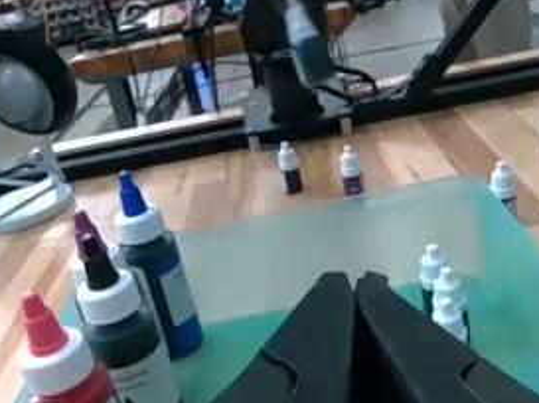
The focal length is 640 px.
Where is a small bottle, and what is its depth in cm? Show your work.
Location: (70, 402)
Edge pixels: (27, 380), (93, 356)
Apparent size = √((93 - 27)² + (380 - 356)²) = 70 px
Real size ≈ 2.6 cm
Depth = focal length · real size / apparent size = 640 · 2.6 / 70 = 23.8 cm
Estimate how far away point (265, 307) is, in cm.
43.4
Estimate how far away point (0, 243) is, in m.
0.645
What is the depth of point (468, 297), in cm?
39.1
